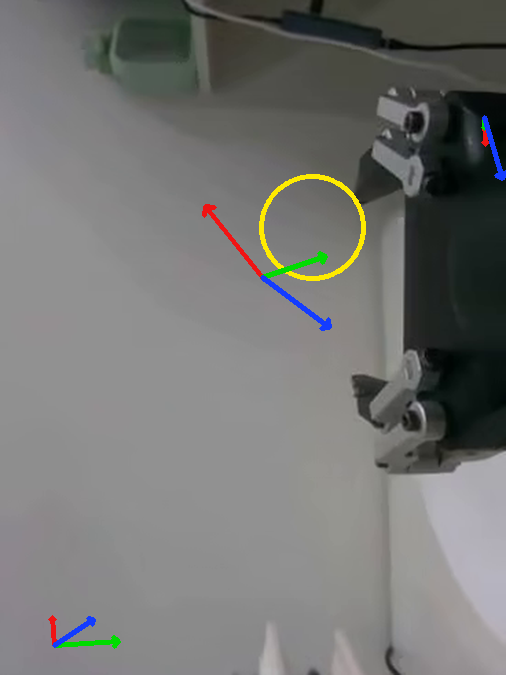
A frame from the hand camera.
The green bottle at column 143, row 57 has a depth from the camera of 634 millimetres.
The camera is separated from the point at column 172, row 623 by 635 millimetres.
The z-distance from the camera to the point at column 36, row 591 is 634 millimetres.
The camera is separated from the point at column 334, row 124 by 695 millimetres.
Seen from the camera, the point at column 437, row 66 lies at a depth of 655 millimetres.
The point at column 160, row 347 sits 663 millimetres from the camera.
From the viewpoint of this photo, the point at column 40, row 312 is 662 millimetres away.
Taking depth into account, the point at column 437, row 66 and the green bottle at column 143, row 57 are 438 millimetres apart.
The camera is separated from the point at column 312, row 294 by 675 millimetres.
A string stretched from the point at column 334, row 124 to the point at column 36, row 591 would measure 798 millimetres.
